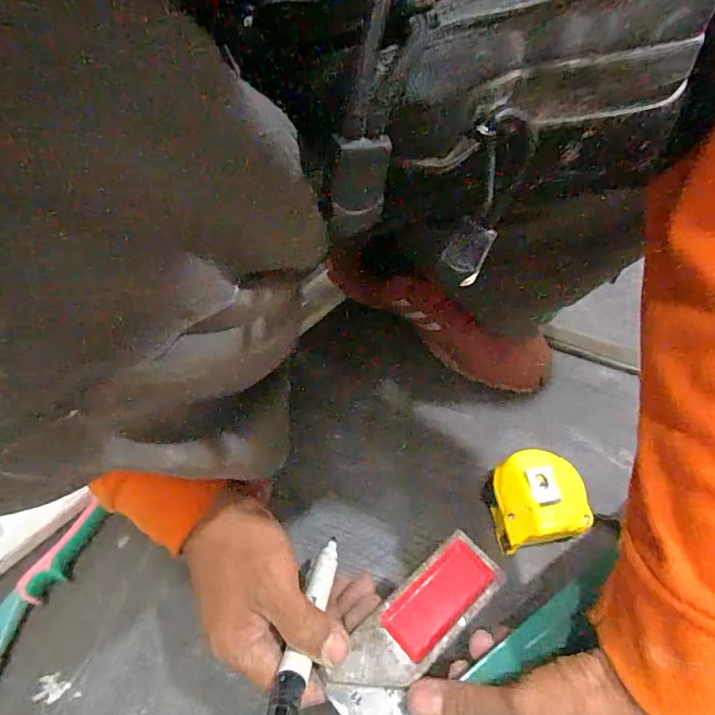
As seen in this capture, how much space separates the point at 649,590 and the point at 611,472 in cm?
28.6

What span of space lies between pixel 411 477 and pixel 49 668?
32.7 centimetres

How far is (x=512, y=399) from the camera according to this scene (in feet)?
1.746

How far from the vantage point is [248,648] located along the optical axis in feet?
0.877

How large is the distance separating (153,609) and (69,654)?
0.211 feet

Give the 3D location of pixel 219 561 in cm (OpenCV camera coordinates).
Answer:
(-7.8, 11.5, 27.9)

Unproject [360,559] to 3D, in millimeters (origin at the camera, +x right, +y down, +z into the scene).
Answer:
(3, 176, 432)

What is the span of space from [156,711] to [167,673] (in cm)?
2.4

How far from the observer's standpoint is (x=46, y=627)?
1.290 ft

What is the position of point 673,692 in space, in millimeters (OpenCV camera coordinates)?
(130, 138, 205)

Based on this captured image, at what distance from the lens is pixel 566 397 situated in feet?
1.744

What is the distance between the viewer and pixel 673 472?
0.731 ft

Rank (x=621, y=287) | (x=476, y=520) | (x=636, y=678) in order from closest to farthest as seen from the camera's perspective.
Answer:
(x=636, y=678) < (x=476, y=520) < (x=621, y=287)

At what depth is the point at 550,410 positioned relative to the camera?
1.723 feet

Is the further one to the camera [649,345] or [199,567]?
[199,567]

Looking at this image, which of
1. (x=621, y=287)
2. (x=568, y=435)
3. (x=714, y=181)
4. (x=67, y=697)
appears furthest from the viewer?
(x=621, y=287)

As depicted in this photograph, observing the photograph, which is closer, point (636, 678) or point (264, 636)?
point (636, 678)

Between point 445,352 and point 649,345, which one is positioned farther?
point 445,352

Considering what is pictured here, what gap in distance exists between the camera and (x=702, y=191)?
202 mm

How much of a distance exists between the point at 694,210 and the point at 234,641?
0.302m

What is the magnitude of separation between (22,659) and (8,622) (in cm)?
3.0

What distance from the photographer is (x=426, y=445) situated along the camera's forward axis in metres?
0.501

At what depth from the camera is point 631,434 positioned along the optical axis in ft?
1.639
